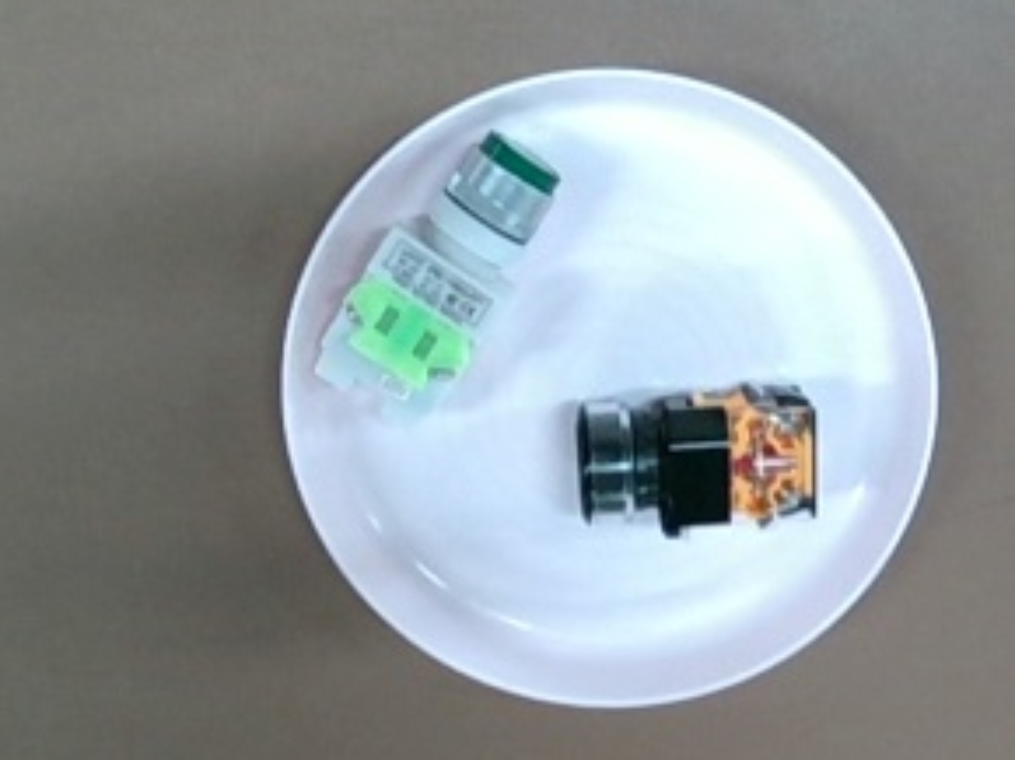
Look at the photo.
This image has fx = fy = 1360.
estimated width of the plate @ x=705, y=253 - 18 centimeters
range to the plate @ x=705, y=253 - 39 centimeters
